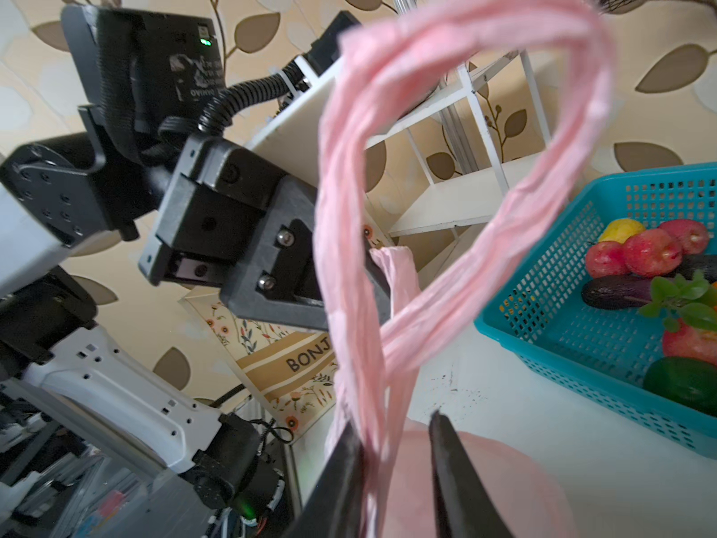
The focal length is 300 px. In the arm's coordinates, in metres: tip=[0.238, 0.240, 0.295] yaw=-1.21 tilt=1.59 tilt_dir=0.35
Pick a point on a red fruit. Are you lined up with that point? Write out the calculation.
Red fruit: pixel (653, 251)
Going straight down, the gripper lands at: (393, 433)
Offset right in the picture: about 0.260 m
Offset up in the picture: about 0.277 m
Picture right, in the arm's axes = (cos(yaw), sin(yaw)) = (cos(-1.21), sin(-1.21)) = (0.353, -0.936)
Picture up, in the arm's axes = (-sin(yaw), cos(yaw)) = (0.936, 0.353)
Move = offset right * picture right + offset up * picture up = 0.260 * (0.353, -0.936) + 0.277 * (0.936, 0.353) = (0.351, -0.146) m
Target = tip + move = (0.238, 0.240) + (0.351, -0.146) = (0.589, 0.094) m
Length of the move = sqrt(0.351^2 + (-0.146)^2) = 0.380 m
Lined up (within 0.02 m)? 0.380 >= 0.02, so no
